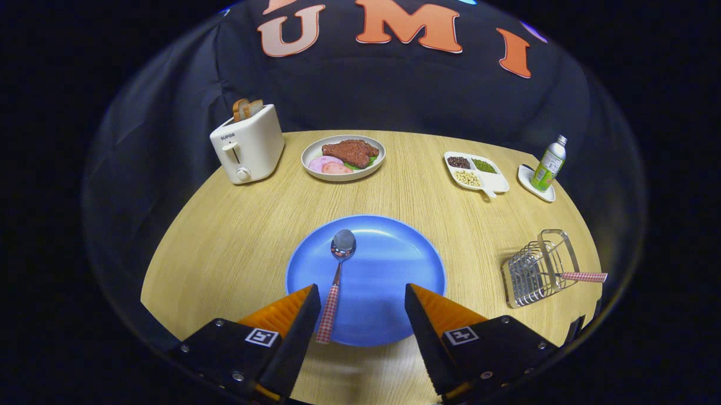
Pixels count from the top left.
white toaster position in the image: (248, 145)
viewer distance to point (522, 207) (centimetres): 32.8
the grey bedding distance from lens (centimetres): Not in view
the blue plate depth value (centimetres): 25.0
